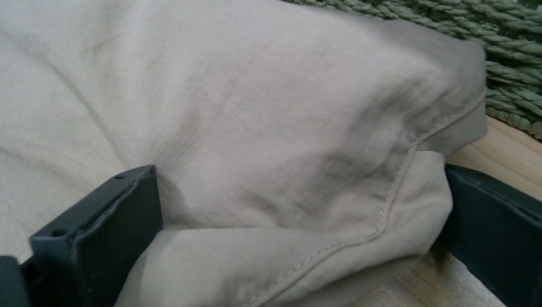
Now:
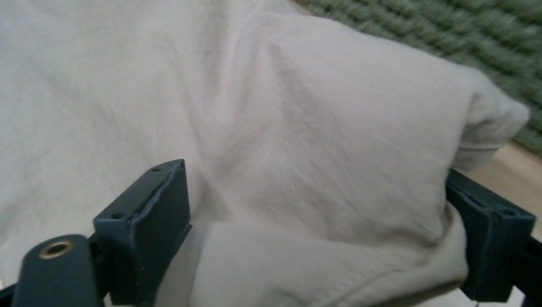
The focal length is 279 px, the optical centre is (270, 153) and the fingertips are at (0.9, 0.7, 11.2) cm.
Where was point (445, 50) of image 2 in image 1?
[371, 2]
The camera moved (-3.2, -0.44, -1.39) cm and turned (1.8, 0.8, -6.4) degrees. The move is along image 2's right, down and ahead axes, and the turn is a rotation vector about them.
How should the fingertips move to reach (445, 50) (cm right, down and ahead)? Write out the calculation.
Match in image 1: (371, 2)
Lens distortion: small
Without the rotation = (371, 2) rotated by (-1.8, -0.8, 6.4) degrees = (380, 26)
Shift in x = 380 - 445 = -65 px
Pixels from centre = 380 - 270 = 110 px
Depth = (focal length * move right - pixels from centre * move ahead) / shift = (279 * (-3.2) - 110 * (-1.39)) / (-65) = (-892.8 - (-152.9)) / (-65) = -739.9 / (-65) = 11.4 cm
Right of the camera = (x - centre x) * depth / focal length = (445 - 270) * 11.4 / 279 = 7.2 cm
Down from the camera = (y - centre y) * depth / focal length = (50 - 153) * 11.4 / 279 = -4.2 cm
Offset = (right, down, depth) - fingertips = (7.2, -4.2, 11.4) - (0.9, 0.7, 11.2) = (6.3, -4.9, 0.2) cm
If I closed now, would that point be between the fingertips? no
